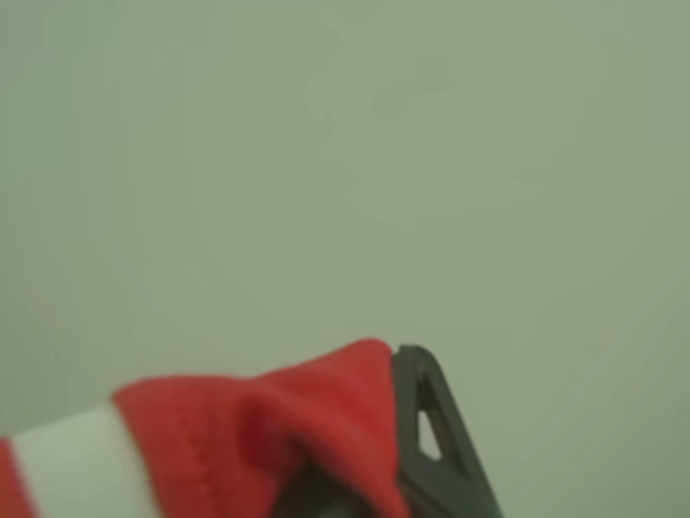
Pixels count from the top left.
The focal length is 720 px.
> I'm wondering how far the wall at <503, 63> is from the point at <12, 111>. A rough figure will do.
0.39 m
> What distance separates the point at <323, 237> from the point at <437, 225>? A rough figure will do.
0.10 m
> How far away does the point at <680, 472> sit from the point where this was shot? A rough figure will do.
0.72 m
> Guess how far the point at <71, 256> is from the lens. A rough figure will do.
0.60 m
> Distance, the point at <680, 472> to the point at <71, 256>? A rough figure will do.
0.64 m
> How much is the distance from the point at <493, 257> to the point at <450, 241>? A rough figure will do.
0.05 m
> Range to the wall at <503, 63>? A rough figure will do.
0.60 m
